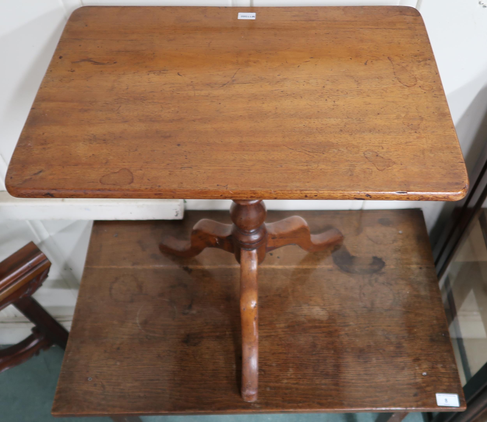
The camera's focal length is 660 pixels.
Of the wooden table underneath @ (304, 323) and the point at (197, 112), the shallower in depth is the point at (197, 112).
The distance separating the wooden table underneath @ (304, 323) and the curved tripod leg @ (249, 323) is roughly 15.8cm.
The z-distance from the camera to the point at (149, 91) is 117.1cm.
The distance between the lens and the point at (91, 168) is 109.1cm.
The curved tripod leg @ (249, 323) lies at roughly 138.4cm from the camera.
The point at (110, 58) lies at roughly 121.9cm from the camera.
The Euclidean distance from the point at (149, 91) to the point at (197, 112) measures 10.0cm.
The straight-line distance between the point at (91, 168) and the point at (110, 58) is 24.8cm.
